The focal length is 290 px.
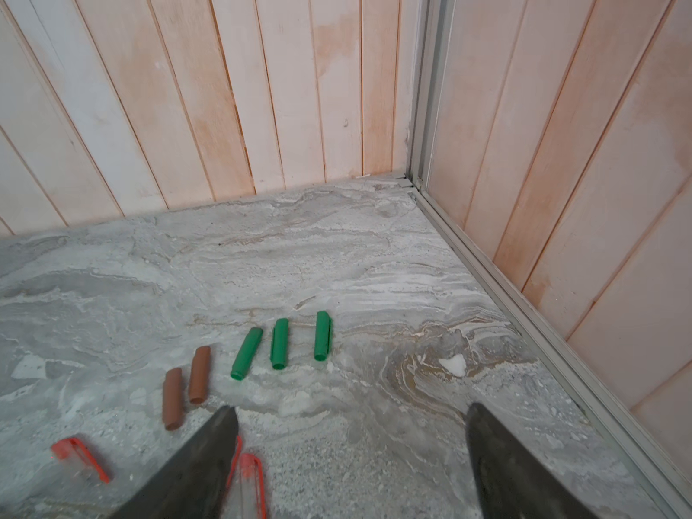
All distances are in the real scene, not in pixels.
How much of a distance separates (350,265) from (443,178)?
0.796 ft

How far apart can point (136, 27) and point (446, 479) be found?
520 mm

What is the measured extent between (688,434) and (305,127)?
50.0 cm

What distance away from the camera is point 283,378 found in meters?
0.237

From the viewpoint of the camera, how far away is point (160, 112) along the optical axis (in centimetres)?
39.3

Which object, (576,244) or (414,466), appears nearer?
(414,466)

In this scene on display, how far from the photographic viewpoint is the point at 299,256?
343 millimetres

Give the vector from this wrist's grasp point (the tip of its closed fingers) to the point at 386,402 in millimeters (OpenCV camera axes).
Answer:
(31, 53, 126)

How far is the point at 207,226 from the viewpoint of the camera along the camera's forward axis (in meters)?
0.392

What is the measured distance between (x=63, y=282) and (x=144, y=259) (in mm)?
82

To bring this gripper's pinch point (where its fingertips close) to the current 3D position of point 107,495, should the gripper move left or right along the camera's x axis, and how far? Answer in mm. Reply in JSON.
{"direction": "left", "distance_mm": 151}

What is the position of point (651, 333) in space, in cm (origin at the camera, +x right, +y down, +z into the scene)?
(24.0, 5.4, 22.5)

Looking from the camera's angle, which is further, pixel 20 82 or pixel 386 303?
pixel 20 82

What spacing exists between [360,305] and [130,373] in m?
0.204

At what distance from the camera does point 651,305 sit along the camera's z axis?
222 millimetres

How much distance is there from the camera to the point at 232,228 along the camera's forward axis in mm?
388

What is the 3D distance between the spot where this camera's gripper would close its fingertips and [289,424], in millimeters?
139

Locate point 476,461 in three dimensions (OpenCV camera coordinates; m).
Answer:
(0.039, 0.057, 0.087)

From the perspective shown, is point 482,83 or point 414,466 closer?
point 414,466

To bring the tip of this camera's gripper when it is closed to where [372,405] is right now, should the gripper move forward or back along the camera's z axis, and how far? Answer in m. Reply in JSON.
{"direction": "forward", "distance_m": 0.124}

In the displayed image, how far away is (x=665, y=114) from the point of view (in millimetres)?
193

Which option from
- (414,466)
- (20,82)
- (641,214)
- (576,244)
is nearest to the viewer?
(414,466)

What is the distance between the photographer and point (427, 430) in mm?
206

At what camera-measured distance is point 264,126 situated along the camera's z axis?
433 mm

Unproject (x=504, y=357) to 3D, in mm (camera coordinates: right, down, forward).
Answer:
(133, 77, 242)

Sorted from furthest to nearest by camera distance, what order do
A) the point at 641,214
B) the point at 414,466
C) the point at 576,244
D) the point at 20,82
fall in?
the point at 20,82 → the point at 576,244 → the point at 641,214 → the point at 414,466

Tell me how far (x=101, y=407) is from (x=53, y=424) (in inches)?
1.24
